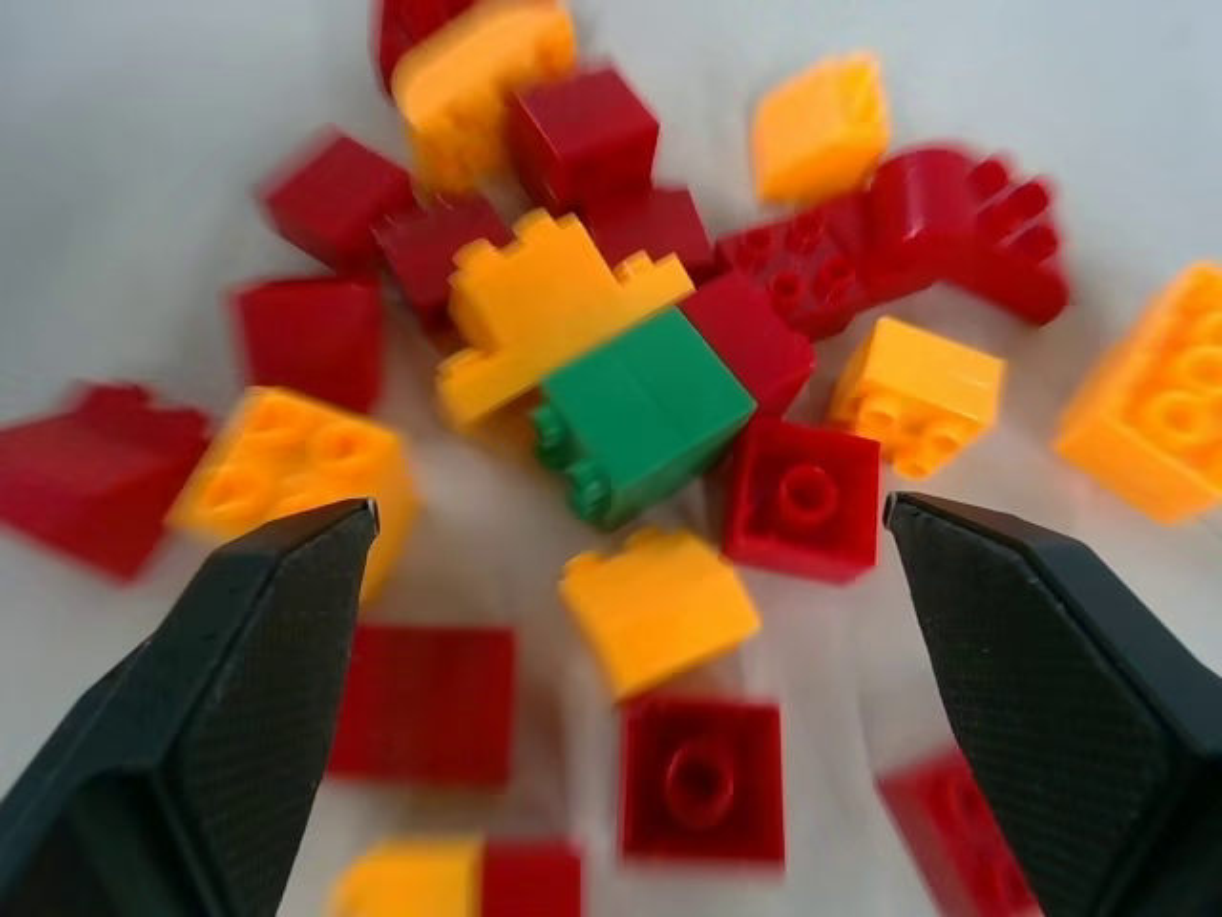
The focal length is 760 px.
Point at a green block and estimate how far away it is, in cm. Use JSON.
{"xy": [638, 415], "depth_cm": 14.5}
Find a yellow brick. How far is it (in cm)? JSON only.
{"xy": [663, 606], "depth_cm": 14.1}
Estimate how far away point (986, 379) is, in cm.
15.3
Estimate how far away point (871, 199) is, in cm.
18.4
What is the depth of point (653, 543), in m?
0.148
